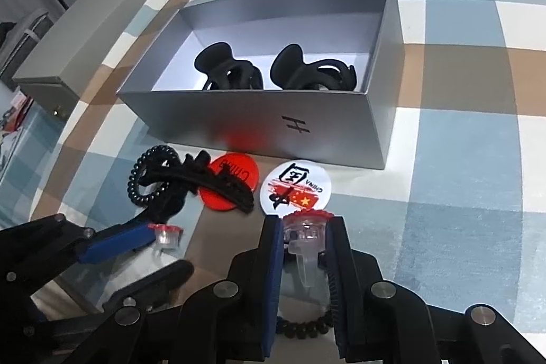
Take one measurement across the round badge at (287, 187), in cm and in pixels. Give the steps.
Physical size: about 4.2 cm
Edge pixels: (259, 194), (329, 179)
Size in the image = sqrt((329 - 259)^2 + (194 - 179)^2) = 72 px
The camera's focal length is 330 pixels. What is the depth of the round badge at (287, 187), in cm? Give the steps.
Depth = focal length * physical size / size in the image = 330 * 4.2 / 72 = 19.2 cm
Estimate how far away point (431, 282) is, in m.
0.138
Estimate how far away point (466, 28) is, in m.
0.220
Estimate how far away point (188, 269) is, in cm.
17.4
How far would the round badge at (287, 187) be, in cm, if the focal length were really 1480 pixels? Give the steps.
Depth = focal length * physical size / size in the image = 1480 * 4.2 / 72 = 86.3 cm
